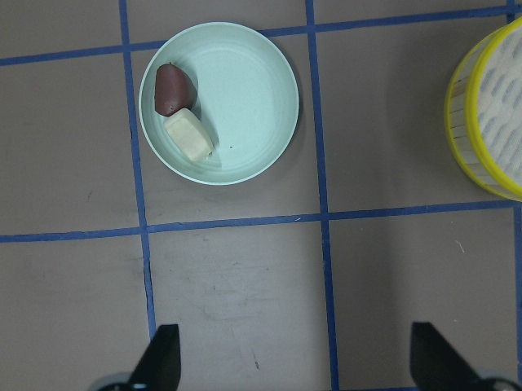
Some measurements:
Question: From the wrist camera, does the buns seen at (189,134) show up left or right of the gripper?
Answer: Left.

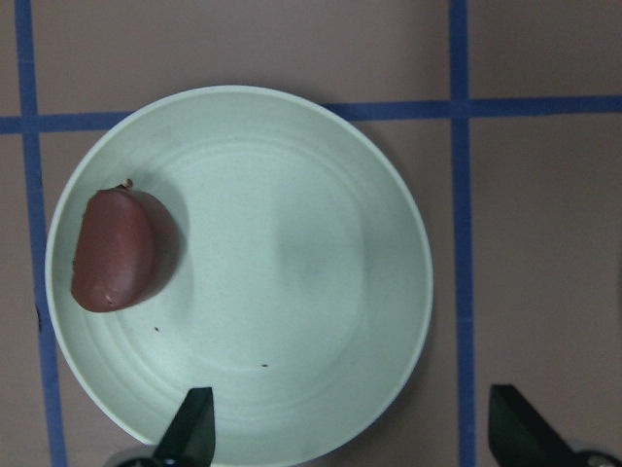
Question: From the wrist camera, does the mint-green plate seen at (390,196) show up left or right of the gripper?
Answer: Right.

